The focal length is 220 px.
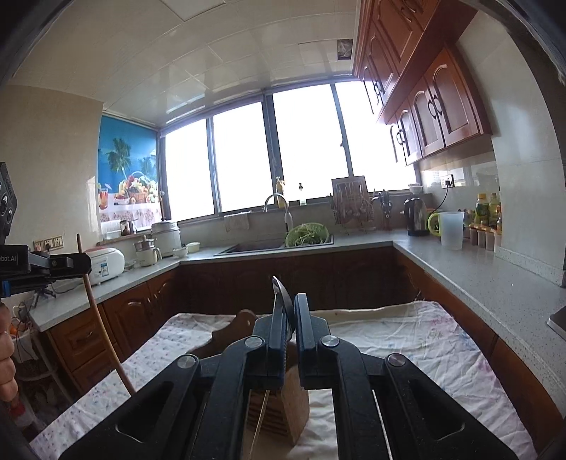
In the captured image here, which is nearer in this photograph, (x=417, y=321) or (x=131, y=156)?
(x=417, y=321)

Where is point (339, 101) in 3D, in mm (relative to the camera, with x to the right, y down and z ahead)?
(500, -1358, 1729)

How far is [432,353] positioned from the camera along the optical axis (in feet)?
1.03

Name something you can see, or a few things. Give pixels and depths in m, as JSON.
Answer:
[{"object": "shiny metal utensil", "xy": [281, 294], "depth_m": 0.114}, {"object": "slatted wooden utensil holder", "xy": [279, 403], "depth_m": 0.184}]

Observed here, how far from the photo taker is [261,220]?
184.8 centimetres

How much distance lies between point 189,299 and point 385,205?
1.61 meters

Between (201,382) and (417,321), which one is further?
(417,321)

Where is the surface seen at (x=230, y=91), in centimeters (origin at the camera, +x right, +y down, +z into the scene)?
(-57.8, -152.8, 176.2)

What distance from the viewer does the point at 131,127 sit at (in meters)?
1.61

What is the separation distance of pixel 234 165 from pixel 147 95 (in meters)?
1.18

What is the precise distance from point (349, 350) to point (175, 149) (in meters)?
2.68

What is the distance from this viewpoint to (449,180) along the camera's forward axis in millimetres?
1178

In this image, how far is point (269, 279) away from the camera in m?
1.33

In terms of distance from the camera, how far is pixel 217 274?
1.39 metres

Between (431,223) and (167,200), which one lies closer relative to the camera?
(431,223)

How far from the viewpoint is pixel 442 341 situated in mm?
332

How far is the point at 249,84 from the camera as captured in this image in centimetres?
169.5

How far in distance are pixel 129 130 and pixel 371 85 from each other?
7.612 ft
